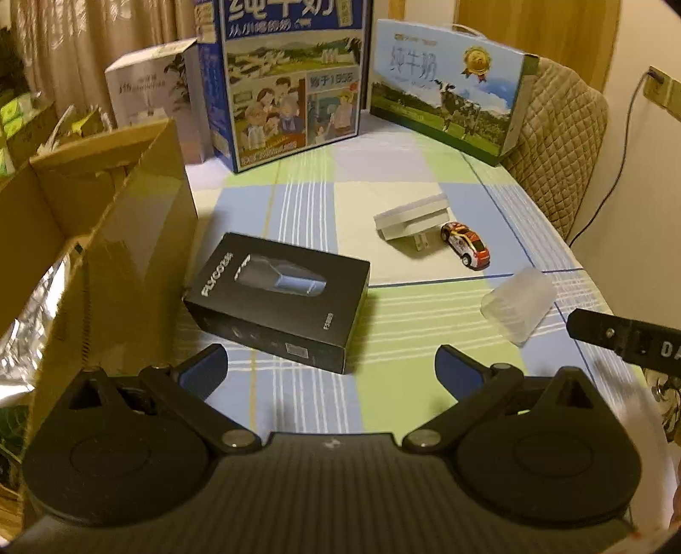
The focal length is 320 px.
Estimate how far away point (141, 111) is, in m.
0.355
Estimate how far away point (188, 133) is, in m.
0.397
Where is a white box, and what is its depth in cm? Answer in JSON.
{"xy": [157, 81], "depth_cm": 32.7}
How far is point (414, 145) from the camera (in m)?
0.494
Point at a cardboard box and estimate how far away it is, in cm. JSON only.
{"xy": [287, 301], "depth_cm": 22.1}
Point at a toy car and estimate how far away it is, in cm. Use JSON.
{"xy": [457, 235], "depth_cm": 31.5}
